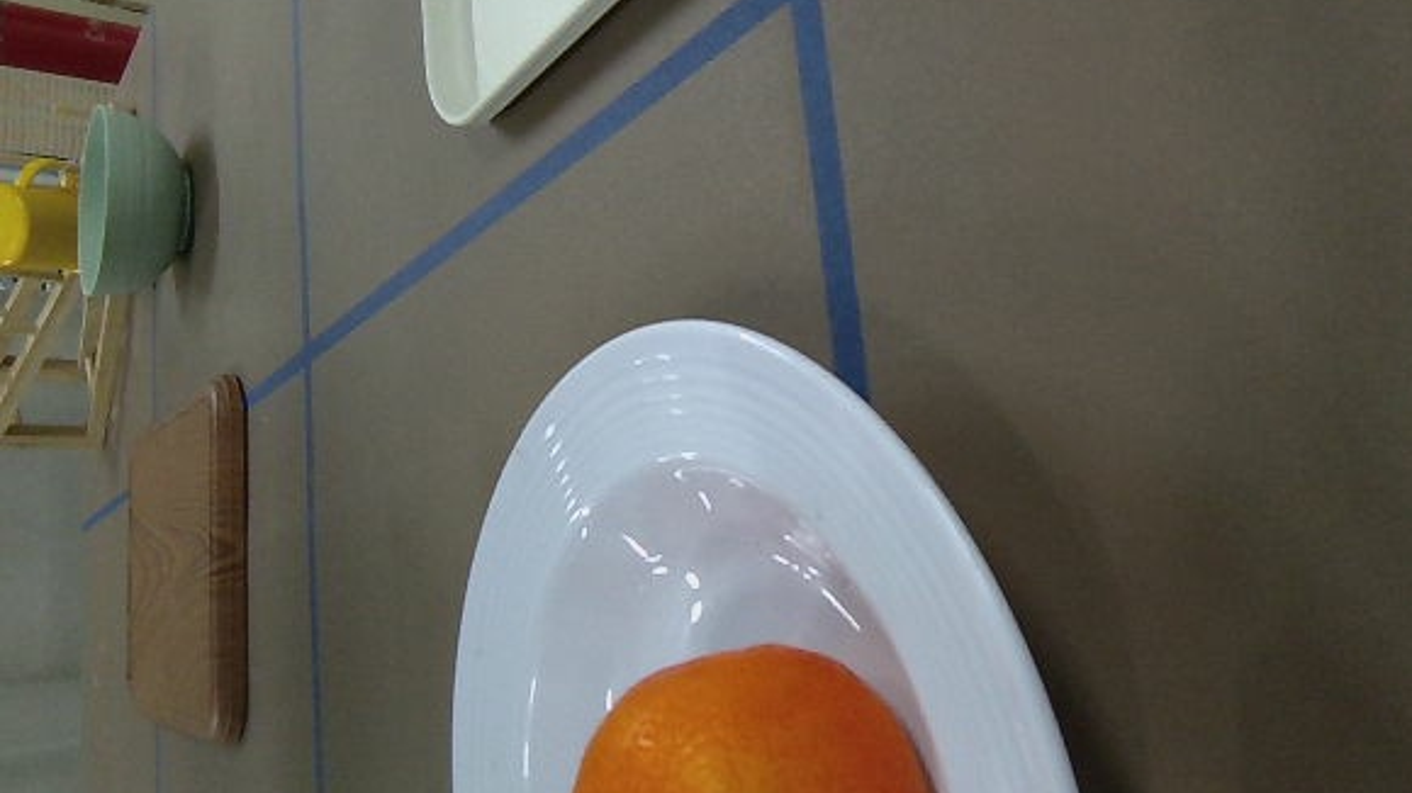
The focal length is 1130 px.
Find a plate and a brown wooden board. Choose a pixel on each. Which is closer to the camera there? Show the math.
Plate: at (699, 495), depth ≈ 25.5 cm
Brown wooden board: at (191, 458), depth ≈ 71.1 cm
Comparison: 25.5 < 71.1
Answer: plate
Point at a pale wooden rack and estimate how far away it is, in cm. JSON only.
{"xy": [88, 366], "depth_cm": 110.6}
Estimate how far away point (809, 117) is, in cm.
26.4
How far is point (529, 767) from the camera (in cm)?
30.2
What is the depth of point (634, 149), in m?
0.326
